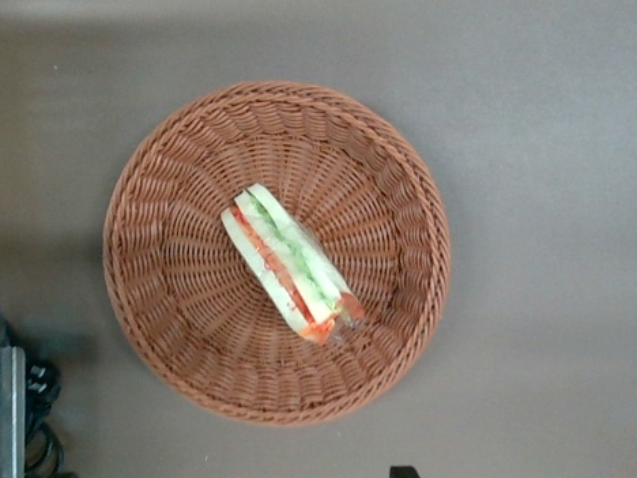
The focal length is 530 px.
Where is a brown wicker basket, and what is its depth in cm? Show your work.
Pixel: (165, 172)
Endpoints: (102, 253), (451, 253)
Span in pixels = 451 − 102 = 349 px
Real span ≈ 29.2 cm
Distance = focal length × real span ÷ span in pixels = 530 × 29.2 ÷ 349 = 44.3 cm
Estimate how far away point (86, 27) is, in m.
0.46
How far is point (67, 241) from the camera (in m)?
0.50
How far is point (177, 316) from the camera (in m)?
0.50
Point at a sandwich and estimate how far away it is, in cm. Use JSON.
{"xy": [287, 266], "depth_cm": 39.4}
